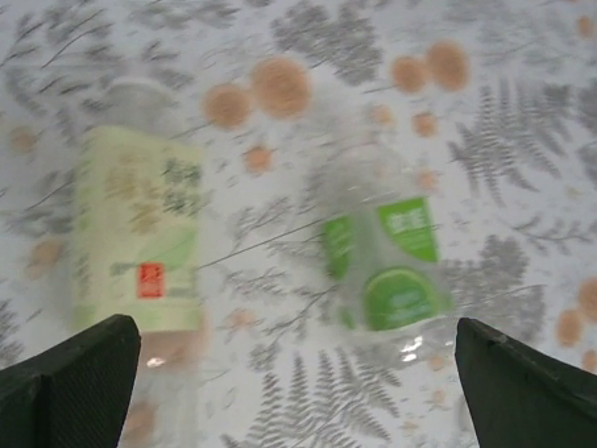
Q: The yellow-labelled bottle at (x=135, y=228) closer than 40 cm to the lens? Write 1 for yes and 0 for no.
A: 1
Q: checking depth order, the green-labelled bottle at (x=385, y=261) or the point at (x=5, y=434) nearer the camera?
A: the point at (x=5, y=434)
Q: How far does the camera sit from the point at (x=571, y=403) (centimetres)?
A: about 8.2 cm
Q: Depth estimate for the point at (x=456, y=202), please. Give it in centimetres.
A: about 39.9 cm
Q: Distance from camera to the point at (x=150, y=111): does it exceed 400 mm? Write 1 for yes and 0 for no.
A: 0
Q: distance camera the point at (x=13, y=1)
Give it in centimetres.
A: about 29.0 cm
